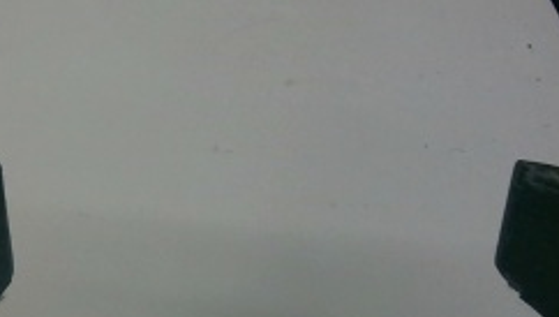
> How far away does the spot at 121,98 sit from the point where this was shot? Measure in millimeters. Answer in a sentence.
Measured from the camera, the spot at 121,98 is 222 mm away.
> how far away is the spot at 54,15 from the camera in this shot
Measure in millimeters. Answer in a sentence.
In this image, the depth of the spot at 54,15 is roughly 258 mm.
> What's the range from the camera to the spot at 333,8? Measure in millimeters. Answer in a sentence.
Seen from the camera, the spot at 333,8 lies at a depth of 277 mm.
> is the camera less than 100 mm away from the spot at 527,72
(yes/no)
no
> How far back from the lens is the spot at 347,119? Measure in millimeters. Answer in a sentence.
Seen from the camera, the spot at 347,119 lies at a depth of 225 mm.
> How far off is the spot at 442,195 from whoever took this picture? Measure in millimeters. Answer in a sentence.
The distance between the camera and the spot at 442,195 comes out to 204 mm.
